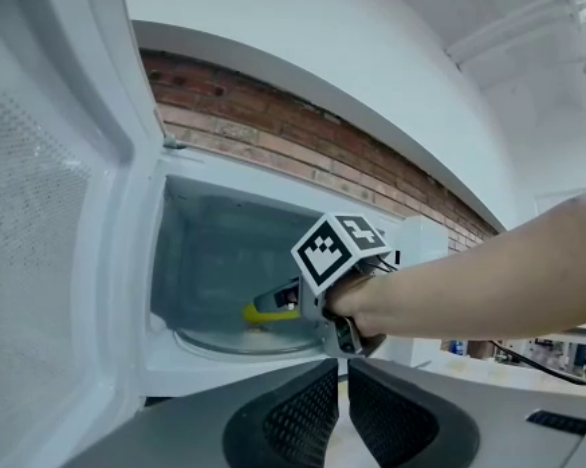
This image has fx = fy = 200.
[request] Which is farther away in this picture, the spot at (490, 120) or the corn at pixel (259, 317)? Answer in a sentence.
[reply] Measured from the camera, the farther of the spot at (490, 120) and the corn at pixel (259, 317) is the spot at (490, 120).
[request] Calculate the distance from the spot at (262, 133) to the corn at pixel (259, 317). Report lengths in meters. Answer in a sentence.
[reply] From the spot at (262, 133) to the corn at pixel (259, 317) it is 0.472 meters.
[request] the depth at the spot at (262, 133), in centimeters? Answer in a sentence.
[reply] From where the picture was taken, the spot at (262, 133) is about 54.7 centimeters away.
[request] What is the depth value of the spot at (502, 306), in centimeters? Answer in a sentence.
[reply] The spot at (502, 306) appears at a camera distance of 9.9 centimeters.
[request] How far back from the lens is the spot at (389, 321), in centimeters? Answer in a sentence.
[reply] From the lens, the spot at (389, 321) is about 18.0 centimeters away.
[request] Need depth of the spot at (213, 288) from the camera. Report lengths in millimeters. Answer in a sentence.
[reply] The estimated depth of the spot at (213, 288) from the camera is 430 millimeters.
